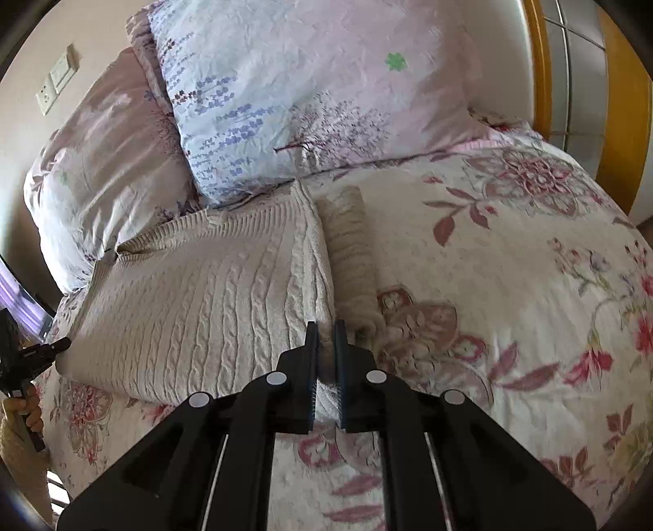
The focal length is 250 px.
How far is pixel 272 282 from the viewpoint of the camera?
0.571ft

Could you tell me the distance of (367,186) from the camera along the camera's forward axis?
0.269 meters

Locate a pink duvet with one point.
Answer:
(102,163)

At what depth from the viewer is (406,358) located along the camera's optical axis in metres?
0.140

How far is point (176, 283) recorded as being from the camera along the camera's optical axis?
8.88 inches

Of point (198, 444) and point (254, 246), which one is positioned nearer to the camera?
point (198, 444)

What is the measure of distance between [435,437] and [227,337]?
13.7 cm

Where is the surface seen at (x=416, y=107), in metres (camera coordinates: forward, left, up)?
(0.230, -0.102, 0.179)

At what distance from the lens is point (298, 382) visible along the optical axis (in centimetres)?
7.9

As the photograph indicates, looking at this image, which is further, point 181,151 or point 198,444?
point 181,151

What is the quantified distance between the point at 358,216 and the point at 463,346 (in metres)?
0.128

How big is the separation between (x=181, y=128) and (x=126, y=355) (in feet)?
0.934

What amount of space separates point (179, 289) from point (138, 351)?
7.3 centimetres

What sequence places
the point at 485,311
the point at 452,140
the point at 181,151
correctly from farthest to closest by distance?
the point at 181,151 > the point at 452,140 > the point at 485,311

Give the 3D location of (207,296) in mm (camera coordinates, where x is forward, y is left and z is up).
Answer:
(188, 96, -24)

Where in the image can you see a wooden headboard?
[538,61]

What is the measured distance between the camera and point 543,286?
13.4cm

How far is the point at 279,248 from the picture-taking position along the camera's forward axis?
0.209 meters

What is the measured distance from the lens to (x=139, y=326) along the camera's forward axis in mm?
192

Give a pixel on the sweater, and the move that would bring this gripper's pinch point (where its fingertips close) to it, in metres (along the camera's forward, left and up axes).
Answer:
[203, 286], offset (0.072, 0.107, 0.020)
